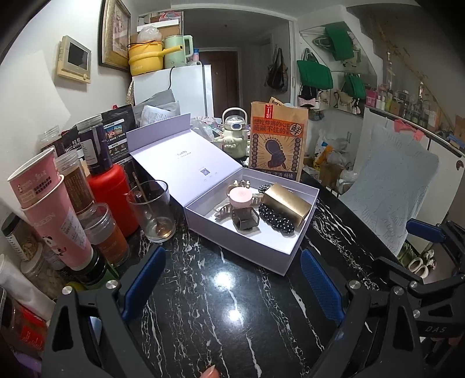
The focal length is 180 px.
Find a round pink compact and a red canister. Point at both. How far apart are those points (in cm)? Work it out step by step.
Round pink compact: pixel (240, 196), depth ≈ 37.9 cm
Red canister: pixel (112, 198), depth ≈ 30.2 cm
Gap across the image ≈ 26.0 cm
Depth gap = 37.9 − 30.2 = 7.7 cm
Straight-line distance = √(gap across the image² + depth gap²) = √(26.0² + 7.7²) = 27.1 cm
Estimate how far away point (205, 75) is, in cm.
94.1
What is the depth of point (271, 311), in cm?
22.7
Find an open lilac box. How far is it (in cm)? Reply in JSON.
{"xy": [261, 256], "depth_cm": 28.4}
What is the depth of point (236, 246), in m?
0.312
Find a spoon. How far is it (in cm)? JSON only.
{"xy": [141, 189], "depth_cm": 33.9}
